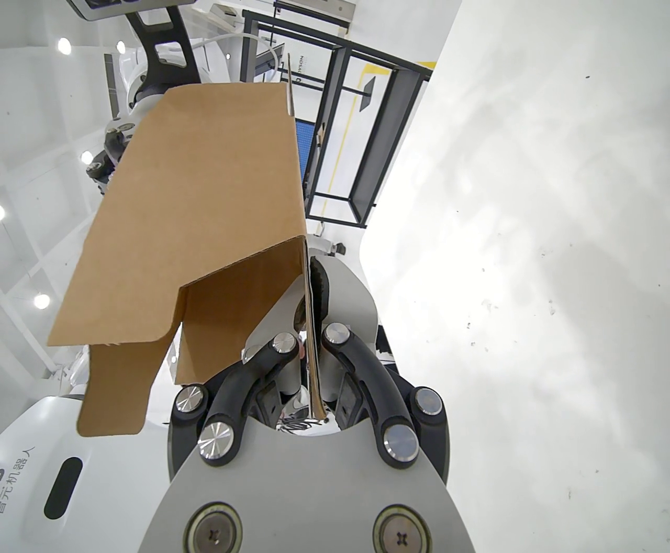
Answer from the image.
Prompt: Looking at this photo, is the surface at [361, 203] farther from the camera than the surface at [47, 285]?
Response: no

Prompt: Looking at this photo, is the surface at [495, 522] farther from the camera than the surface at [450, 389]?
Response: no

Prompt: Looking at this photo, is the surface at [96, 122] farther from the camera than the surface at [549, 401]?
Response: yes

Prompt: Depth estimate for the surface at [416, 152], please. [centimeters] Just the number.
Response: 42.3

Prompt: Distance from the surface at [450, 389] to the surface at [549, 401], in centimeters? Just the number.
Response: 12.4

Prompt: What's the distance between the surface at [416, 152] and the surface at [361, 203], in centimeters? Just the number.
Response: 106.2

Prompt: Calculate the distance from the surface at [96, 122] to the surface at [495, 522]. [centimeters] Just the number.
Response: 529.4

